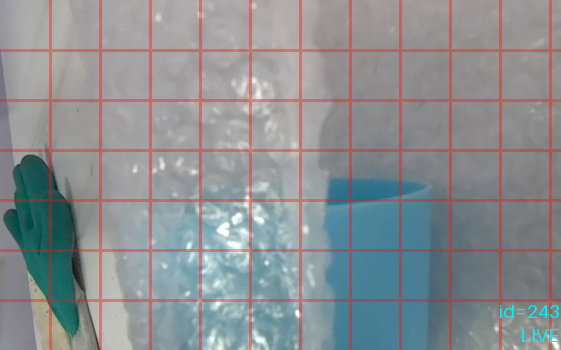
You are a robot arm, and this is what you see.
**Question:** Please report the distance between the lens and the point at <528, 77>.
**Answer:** 4.7 inches.

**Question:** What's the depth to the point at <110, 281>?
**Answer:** 15.0 inches.

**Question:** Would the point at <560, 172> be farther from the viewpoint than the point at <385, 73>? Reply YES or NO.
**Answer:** NO.

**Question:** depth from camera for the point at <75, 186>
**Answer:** 16.9 inches.

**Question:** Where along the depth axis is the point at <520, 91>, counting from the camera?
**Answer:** 4.8 inches.

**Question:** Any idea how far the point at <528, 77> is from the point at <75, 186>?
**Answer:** 15.9 inches.

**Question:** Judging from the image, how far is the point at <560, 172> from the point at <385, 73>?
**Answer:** 2.5 inches.

